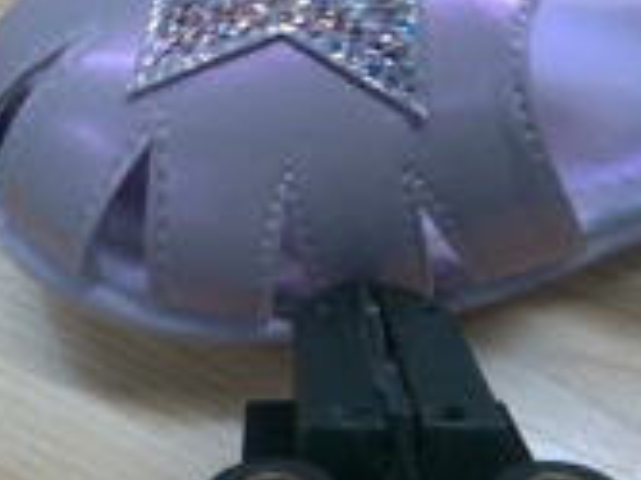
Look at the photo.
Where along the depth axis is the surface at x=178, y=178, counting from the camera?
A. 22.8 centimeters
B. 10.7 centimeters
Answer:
B
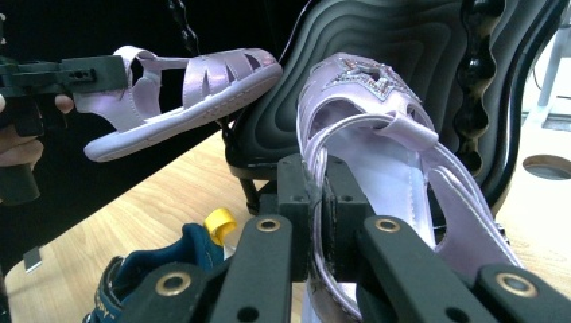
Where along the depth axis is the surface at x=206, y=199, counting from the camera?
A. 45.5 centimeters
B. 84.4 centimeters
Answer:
A
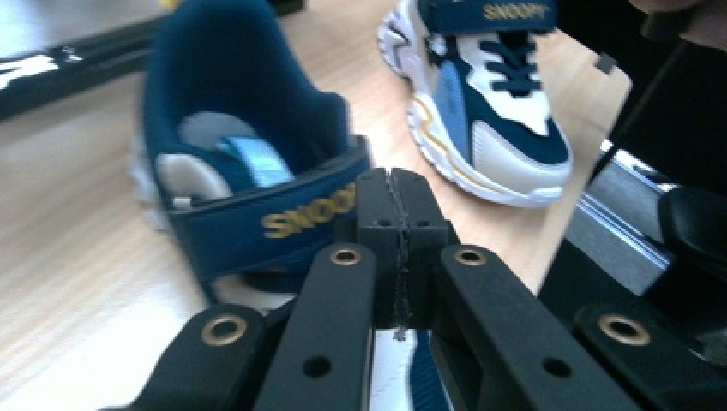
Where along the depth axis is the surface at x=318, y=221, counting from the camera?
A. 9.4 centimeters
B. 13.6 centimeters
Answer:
A
